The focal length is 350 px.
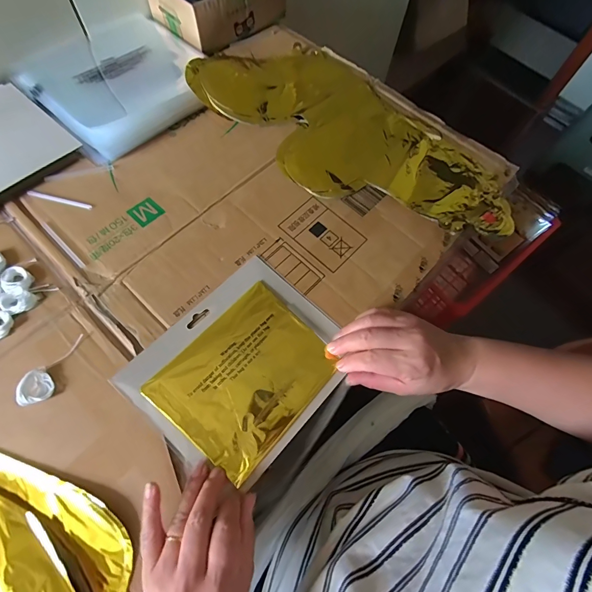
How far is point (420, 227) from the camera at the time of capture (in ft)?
1.44

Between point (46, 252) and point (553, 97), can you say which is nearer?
point (46, 252)

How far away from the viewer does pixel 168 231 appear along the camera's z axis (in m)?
0.41

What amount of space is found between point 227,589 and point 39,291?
335mm

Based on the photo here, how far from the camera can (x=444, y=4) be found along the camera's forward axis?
126.4cm

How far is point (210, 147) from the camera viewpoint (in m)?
0.47

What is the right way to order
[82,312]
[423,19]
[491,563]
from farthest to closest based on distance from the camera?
[423,19]
[82,312]
[491,563]

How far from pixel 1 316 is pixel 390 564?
440mm

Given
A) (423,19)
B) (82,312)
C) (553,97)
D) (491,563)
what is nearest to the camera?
(491,563)

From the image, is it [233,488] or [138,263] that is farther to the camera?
[138,263]

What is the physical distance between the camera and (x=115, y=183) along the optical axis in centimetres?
44.2

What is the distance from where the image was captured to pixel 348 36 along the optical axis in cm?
134.5

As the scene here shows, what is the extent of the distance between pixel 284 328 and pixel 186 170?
25.1 cm

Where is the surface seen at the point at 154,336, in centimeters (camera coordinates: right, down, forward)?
(-14.7, 4.2, 36.3)

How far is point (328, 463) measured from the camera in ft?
1.58

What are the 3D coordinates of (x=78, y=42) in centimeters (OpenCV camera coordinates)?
(-33.6, -39.1, 53.9)

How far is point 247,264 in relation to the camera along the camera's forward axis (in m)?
0.40

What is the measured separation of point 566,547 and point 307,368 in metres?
0.23

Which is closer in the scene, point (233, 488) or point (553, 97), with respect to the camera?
point (233, 488)

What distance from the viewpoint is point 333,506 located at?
38.6cm

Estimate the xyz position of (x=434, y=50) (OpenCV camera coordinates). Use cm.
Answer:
(54.1, -96.3, 136.9)

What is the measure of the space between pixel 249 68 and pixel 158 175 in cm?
22.7

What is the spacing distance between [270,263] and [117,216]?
0.20m
